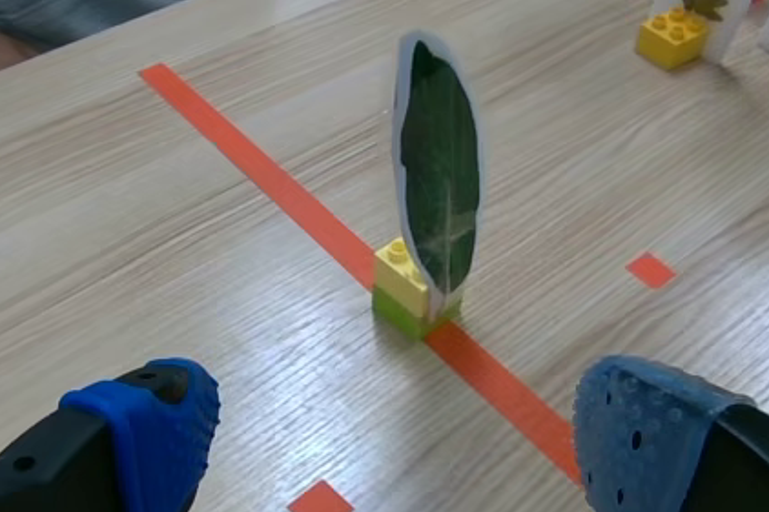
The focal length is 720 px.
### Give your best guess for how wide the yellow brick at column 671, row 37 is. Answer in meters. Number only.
0.044

